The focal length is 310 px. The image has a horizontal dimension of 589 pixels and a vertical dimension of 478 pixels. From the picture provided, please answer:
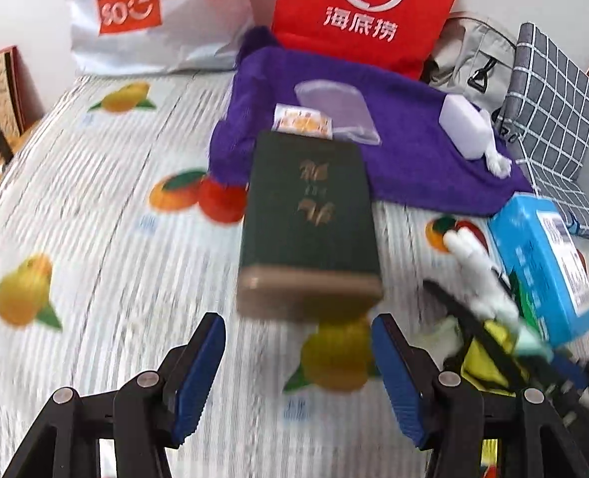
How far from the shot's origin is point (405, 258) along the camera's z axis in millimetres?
249

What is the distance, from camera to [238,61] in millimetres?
332

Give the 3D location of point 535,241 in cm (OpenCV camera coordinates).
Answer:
(22.6, 0.2, 22.4)

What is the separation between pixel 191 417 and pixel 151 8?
349 mm

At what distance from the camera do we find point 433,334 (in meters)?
0.187

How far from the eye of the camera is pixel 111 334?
171mm

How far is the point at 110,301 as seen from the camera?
0.182 metres

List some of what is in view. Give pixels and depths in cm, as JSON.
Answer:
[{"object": "white sheet", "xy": [113, 244], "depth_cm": 20.4}]

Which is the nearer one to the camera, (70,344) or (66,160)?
(70,344)

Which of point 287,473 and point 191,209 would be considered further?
point 191,209

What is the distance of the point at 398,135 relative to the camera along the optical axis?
1.095 feet

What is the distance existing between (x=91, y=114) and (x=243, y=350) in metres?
0.302

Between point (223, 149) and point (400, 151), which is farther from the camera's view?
point (400, 151)

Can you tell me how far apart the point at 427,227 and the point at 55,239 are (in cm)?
32.9

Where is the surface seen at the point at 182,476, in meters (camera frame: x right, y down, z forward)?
(-0.067, 0.142, 0.133)

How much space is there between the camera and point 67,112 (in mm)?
268

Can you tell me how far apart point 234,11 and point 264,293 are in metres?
0.333

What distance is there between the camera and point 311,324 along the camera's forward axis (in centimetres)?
20.1
